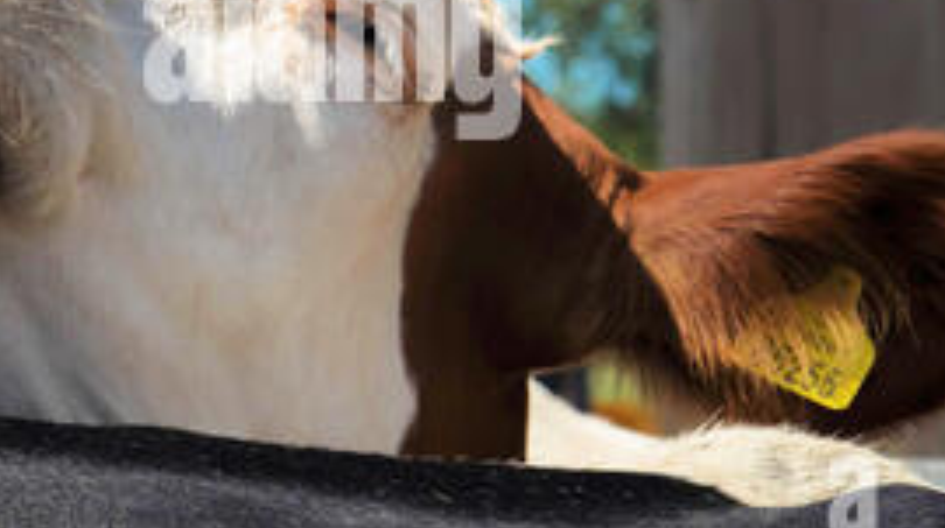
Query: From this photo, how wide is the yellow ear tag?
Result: 5.5 centimeters
